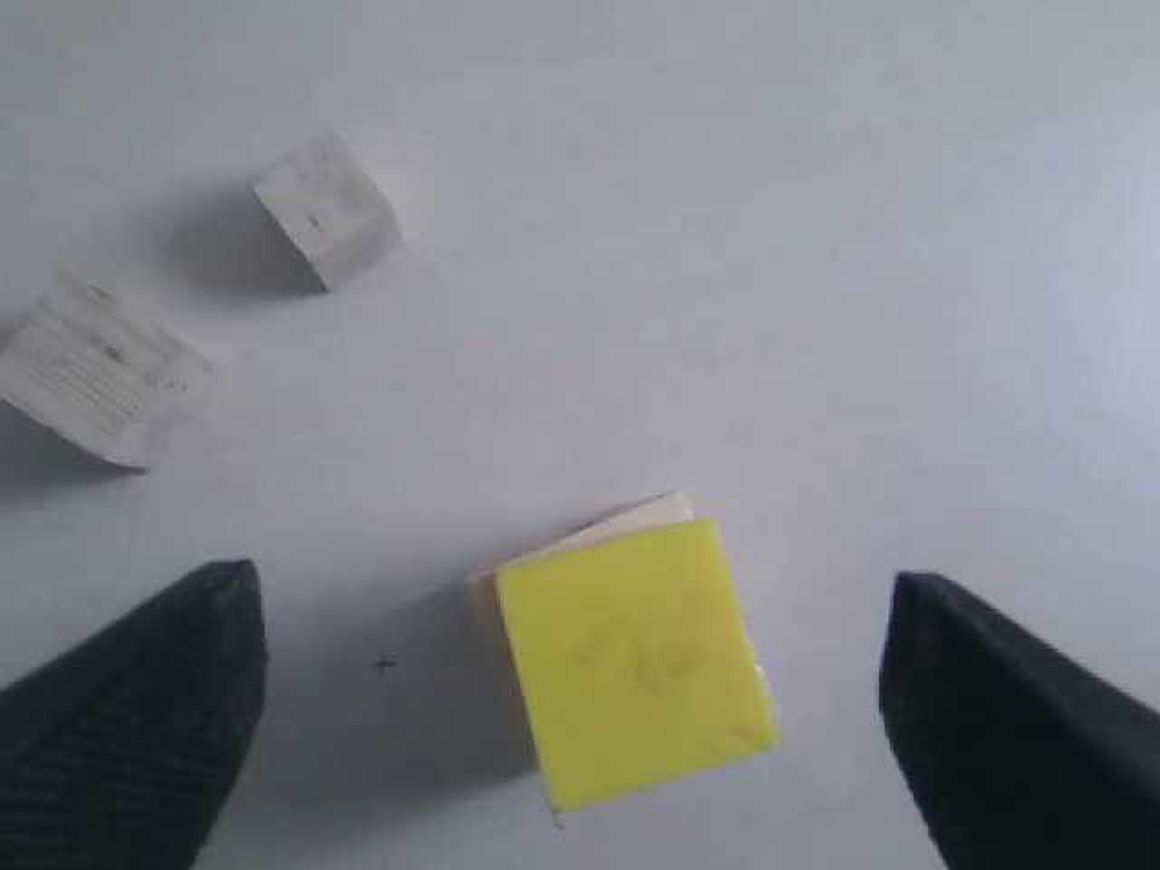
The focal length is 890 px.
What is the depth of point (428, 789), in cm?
34.6
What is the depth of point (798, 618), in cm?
37.1
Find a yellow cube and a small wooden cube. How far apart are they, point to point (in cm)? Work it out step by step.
Yellow cube: pixel (642, 687), depth ≈ 22.4 cm
Small wooden cube: pixel (328, 207), depth ≈ 33.9 cm
Gap across the image ≈ 18.2 cm
Depth gap = 33.9 − 22.4 = 11.5 cm
Total distance = √(gap across the image² + depth gap²) = √(18.2² + 11.5²) = 21.5 cm
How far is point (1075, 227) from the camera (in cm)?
41.3
